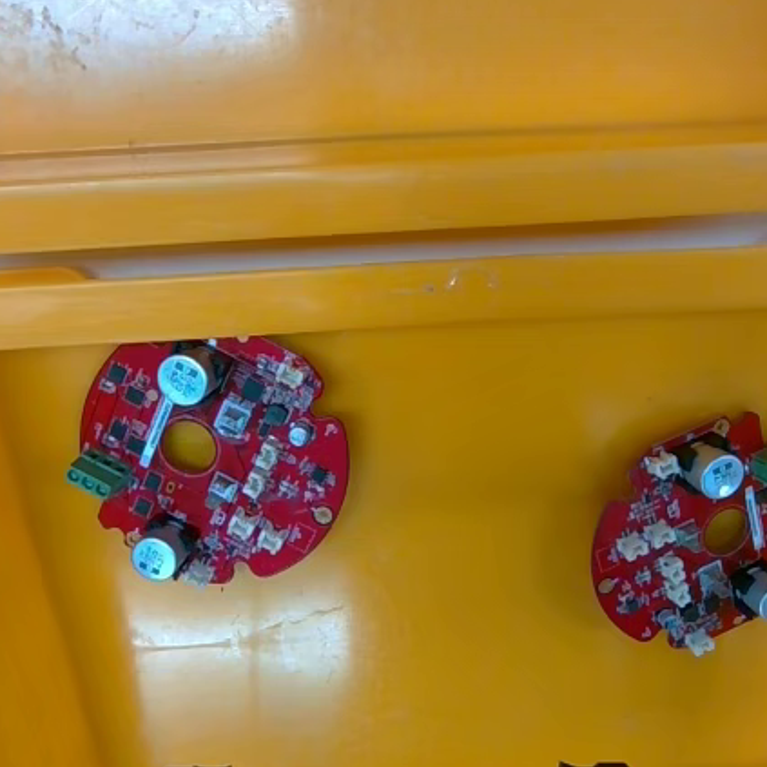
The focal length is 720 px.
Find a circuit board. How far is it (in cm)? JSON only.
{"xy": [671, 519], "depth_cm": 25.4}
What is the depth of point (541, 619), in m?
0.284
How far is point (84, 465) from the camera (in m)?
0.232
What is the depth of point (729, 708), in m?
0.310
